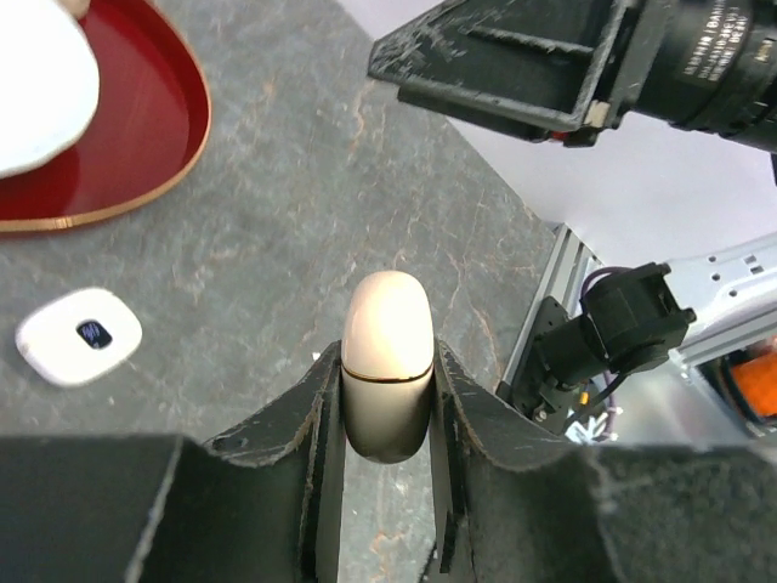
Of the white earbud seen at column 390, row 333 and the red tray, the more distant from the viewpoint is the red tray.
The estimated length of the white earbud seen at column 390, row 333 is 2 inches.
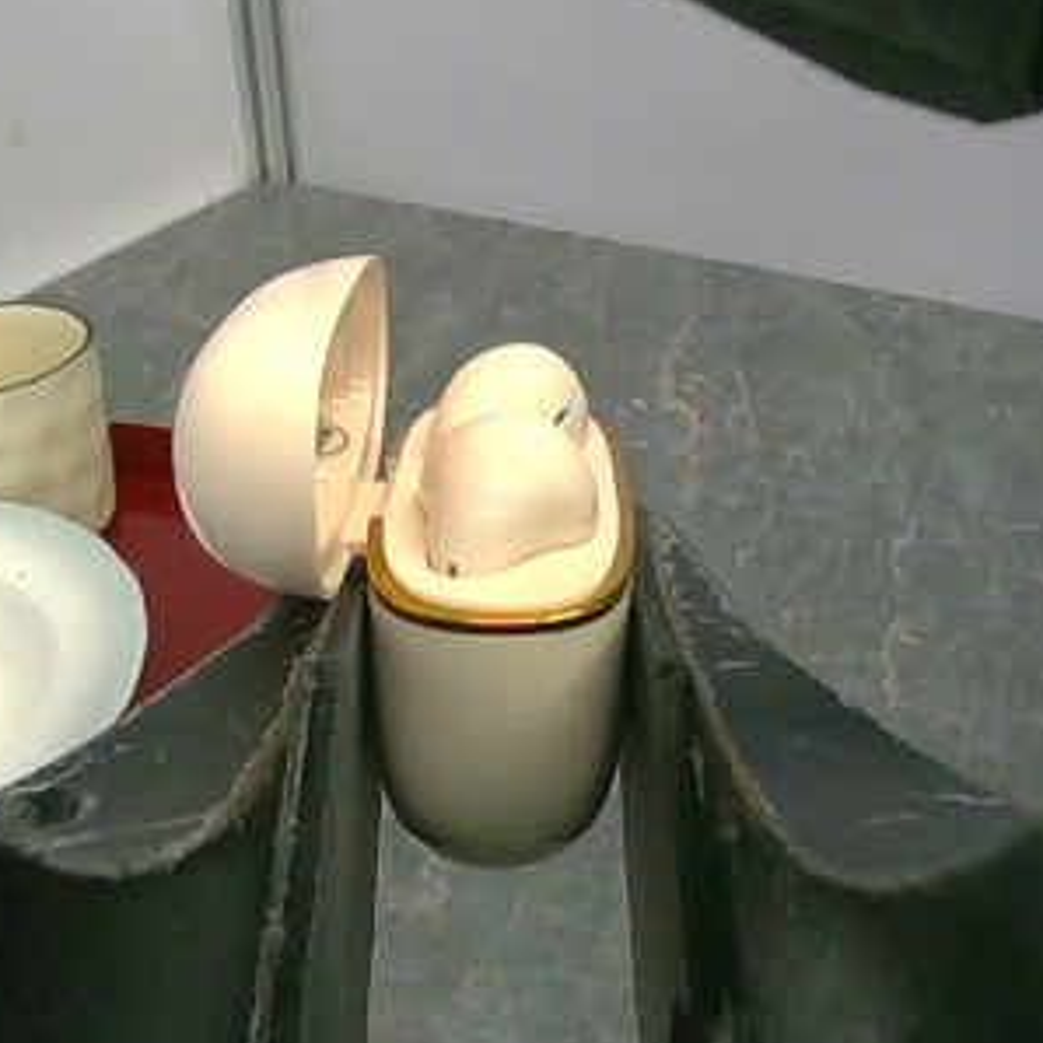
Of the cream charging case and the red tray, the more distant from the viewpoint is the red tray.
